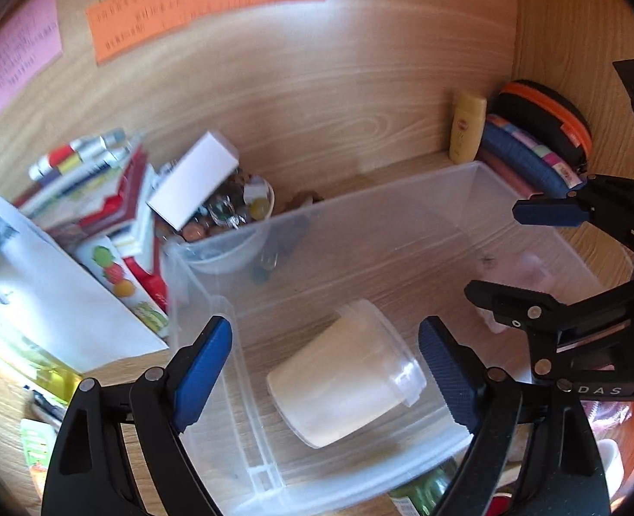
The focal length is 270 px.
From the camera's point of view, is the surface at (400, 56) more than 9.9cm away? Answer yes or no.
Yes.
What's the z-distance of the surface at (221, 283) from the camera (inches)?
Estimated at 8.0in.
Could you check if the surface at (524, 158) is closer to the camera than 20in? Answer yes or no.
Yes.
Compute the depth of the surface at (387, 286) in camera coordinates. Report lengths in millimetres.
Depth: 212mm.
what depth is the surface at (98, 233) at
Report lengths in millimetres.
Its depth is about 126mm.
